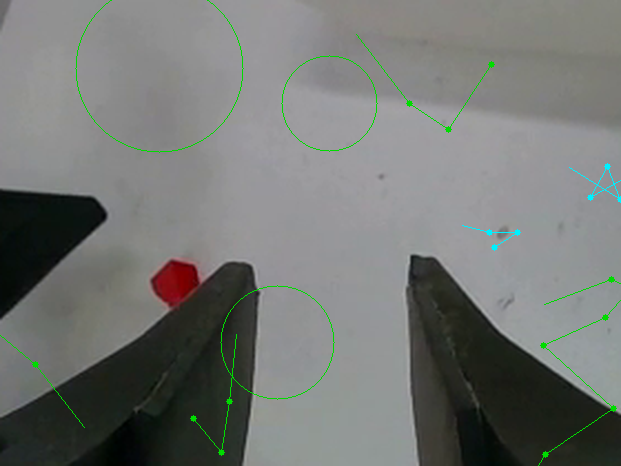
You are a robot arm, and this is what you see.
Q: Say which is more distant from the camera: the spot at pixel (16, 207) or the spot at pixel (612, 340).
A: spot at pixel (16, 207)
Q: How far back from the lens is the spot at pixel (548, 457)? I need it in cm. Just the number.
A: 6.7
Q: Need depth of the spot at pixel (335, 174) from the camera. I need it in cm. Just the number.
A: 40.1
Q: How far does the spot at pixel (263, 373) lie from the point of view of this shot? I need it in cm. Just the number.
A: 40.6
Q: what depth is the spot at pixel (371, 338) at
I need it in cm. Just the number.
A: 36.5
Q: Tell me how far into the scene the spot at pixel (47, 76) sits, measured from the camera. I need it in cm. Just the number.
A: 63.1
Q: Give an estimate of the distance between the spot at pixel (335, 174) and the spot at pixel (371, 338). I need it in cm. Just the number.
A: 8.0
